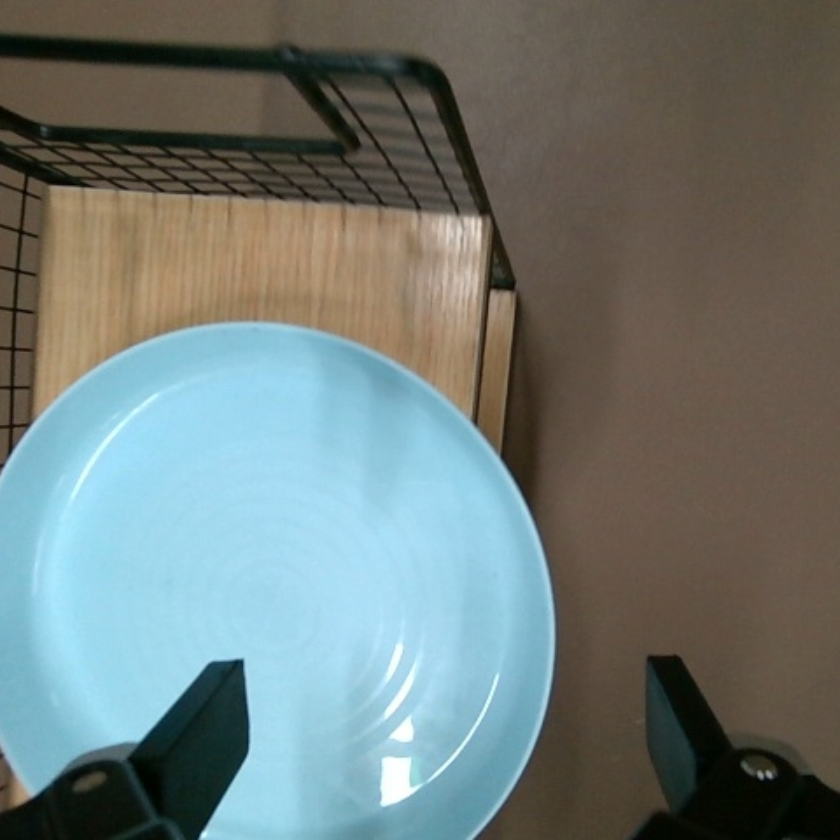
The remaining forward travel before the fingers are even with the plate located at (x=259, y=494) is 4.7 cm.
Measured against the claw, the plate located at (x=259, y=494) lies left.
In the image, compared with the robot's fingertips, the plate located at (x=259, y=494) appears higher.
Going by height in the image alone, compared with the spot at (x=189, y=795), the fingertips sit higher.
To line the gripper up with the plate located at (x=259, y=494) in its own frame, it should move 5.9 cm left and 3.3 cm up.
